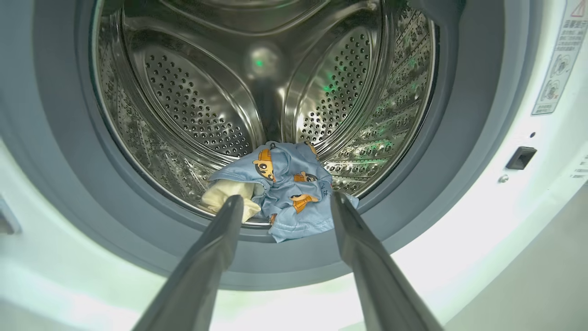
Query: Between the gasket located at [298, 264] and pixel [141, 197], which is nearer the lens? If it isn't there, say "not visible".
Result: Pixel [141, 197].
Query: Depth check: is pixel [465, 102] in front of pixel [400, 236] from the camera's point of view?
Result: Yes.
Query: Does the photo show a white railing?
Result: No.
